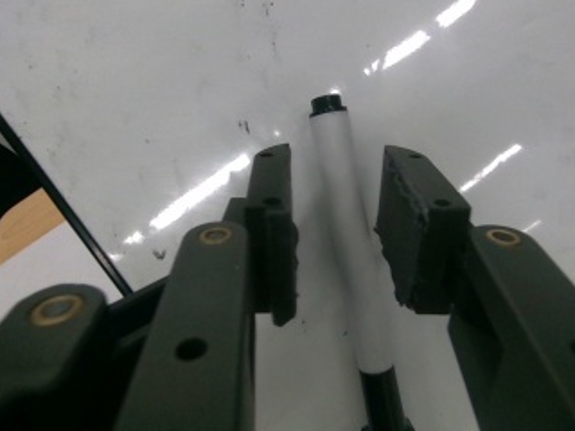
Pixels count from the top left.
Prompt: Give an estimate of the distance between the board at pixel 559,108 and the white marker at pixel 349,241. No need to be exact.
Response: Approximately 3 inches.

Prompt: How far back from the lens is the surface at 435,85? No need to be exact.
Response: Approximately 4 inches.

Prompt: How much distance separates the camera from the surface at 0,307? No need to be exact.
Response: Approximately 12 inches.

Prompt: What's the z-distance of the surface at 229,175 from the camera? No need to be exact.
Response: Approximately 4 inches.

Prompt: Give me the depth of the white marker at pixel 349,241. No need to be exact.
Response: Approximately 4 inches.

Prompt: Please report the distance between the lens and the board at pixel 559,108. No need to be exact.
Response: Approximately 4 inches.

